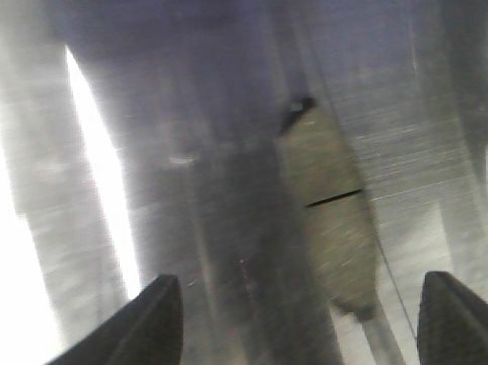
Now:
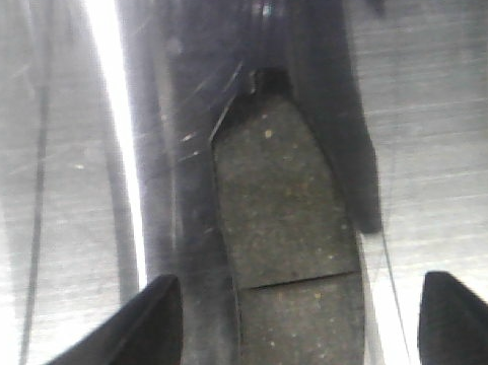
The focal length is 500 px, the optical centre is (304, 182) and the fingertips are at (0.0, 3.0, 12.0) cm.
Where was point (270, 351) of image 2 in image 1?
[323, 238]
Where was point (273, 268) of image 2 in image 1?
[319, 192]
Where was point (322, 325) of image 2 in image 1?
[349, 220]
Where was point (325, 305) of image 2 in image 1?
[349, 208]
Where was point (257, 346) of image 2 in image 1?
[315, 236]
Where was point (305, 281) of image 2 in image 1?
[337, 197]
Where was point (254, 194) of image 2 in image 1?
[305, 153]
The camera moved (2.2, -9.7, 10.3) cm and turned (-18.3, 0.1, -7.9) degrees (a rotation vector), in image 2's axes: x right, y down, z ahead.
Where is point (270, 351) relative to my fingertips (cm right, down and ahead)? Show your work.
Same point in image 1: (323, 238)
Lens distortion: small
With the camera's turn undone = (323, 238) rotated by (18.3, -0.1, 7.9) degrees = (326, 79)
Disparity in y = 79 − 351 = -272 px
Pixels from centre = 79 − 182 = -103 px
Depth = (focal length × move down − pixels from centre × move ahead) ÷ disparity = (500 × (-9.7) − (-103) × 10.3) ÷ (-272) = (-4850 − (-1060.9)) ÷ (-272) = -3789.1 ÷ (-272) = 13.9 cm
Right of the camera = (x − centre x) × depth ÷ focal length = (270 − 304) × 13.9 ÷ 500 = -0.9 cm
Down from the camera = (y − centre y) × depth ÷ focal length = (351 − 182) × 13.9 ÷ 500 = 4.7 cm
Offset = (right, down, depth) − fingertips = (-0.9, 4.7, 13.9) − (0.0, 3.0, 12.0) = (-0.9, 1.7, 1.9) cm
Would the fingertips close on that exact spot? no
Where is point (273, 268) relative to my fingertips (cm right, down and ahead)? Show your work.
Same point in image 1: (319, 192)
Lens distortion: small
With the camera's turn undone = (319, 192) rotated by (18.3, -0.1, 7.9) degrees = (329, 30)
Disparity in y = 30 − 268 = -238 px
Pixels from centre = 30 − 182 = -152 px
Depth = (focal length × move down − pixels from centre × move ahead) ÷ disparity = (500 × (-9.7) − (-152) × 10.3) ÷ (-238) = (-4850 − (-1565.6)) ÷ (-238) = -3284.4 ÷ (-238) = 13.8 cm
Right of the camera = (x − centre x) × depth ÷ focal length = (273 − 304) × 13.8 ÷ 500 = -0.9 cm
Down from the camera = (y − centre y) × depth ÷ focal length = (268 − 182) × 13.8 ÷ 500 = 2.4 cm
Offset = (right, down, depth) − fingertips = (-0.9, 2.4, 13.8) − (0.0, 3.0, 12.0) = (-0.9, -0.6, 1.8) cm
Would the fingertips close on that exact spot? no
